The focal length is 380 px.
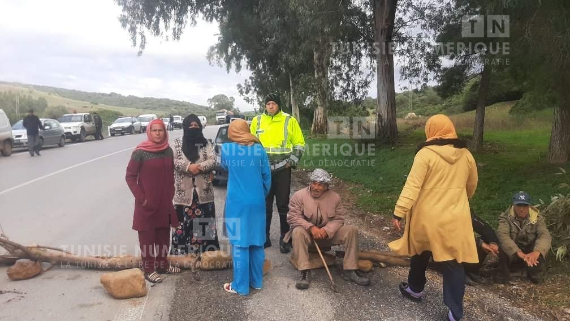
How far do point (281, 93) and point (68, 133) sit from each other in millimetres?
13037

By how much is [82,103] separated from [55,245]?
70.0m

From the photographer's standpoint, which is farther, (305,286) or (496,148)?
(496,148)

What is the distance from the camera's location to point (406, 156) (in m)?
10.5

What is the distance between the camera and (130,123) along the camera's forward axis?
97.1 ft

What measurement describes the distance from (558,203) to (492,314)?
1.97 metres

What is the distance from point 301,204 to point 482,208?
3591 millimetres

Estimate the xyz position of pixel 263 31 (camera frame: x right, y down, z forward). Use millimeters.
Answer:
(-995, -5893, 17500)

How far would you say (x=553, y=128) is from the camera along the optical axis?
8.23 meters

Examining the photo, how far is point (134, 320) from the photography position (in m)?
3.38

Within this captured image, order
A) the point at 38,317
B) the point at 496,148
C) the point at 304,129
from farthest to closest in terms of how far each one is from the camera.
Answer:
1. the point at 304,129
2. the point at 496,148
3. the point at 38,317

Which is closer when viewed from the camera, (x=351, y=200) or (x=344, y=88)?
(x=351, y=200)

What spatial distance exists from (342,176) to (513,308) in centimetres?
655

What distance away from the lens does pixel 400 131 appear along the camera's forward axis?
15.8 m

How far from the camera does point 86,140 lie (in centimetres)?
2355

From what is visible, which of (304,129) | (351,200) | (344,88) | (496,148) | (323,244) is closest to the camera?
(323,244)

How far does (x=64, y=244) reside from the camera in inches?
204

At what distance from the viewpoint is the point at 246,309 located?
356 centimetres

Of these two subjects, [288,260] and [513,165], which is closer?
[288,260]

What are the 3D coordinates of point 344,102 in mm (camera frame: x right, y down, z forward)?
(2220, -2167, 14383)

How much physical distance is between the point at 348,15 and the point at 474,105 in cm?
1998

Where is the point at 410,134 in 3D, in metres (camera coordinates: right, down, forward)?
(4.78, -0.99, 14.55)

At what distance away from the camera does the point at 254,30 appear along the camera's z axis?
17.5 meters
